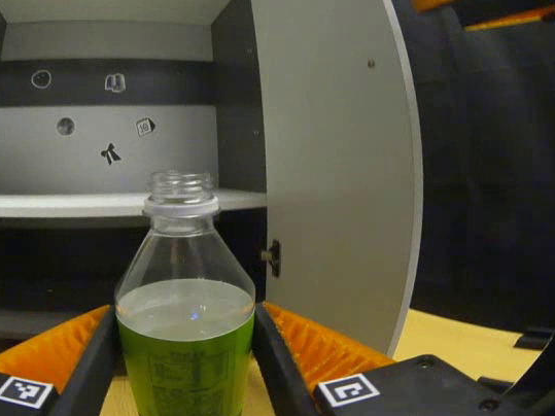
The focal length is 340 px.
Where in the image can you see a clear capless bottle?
(186, 355)

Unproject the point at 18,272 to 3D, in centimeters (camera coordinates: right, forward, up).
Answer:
(-51.4, 51.8, -18.2)

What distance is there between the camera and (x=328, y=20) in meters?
0.310

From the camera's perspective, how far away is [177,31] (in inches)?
25.34

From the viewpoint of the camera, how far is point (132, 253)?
2.081 feet

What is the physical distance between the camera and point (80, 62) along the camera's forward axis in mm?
548

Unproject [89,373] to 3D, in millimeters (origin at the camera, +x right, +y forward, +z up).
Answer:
(-56, 85, -67)

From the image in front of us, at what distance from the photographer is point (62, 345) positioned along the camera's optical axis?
0.314 feet

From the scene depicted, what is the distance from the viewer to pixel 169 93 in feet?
2.159

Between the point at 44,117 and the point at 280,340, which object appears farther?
the point at 44,117

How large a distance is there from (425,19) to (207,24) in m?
1.060

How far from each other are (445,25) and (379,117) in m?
1.274

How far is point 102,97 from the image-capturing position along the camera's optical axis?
1.927ft

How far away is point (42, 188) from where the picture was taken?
0.556 m

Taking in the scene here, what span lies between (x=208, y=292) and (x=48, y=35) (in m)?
0.752

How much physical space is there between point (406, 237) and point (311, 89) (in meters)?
0.220

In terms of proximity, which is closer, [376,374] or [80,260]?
[376,374]

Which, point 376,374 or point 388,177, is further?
point 388,177
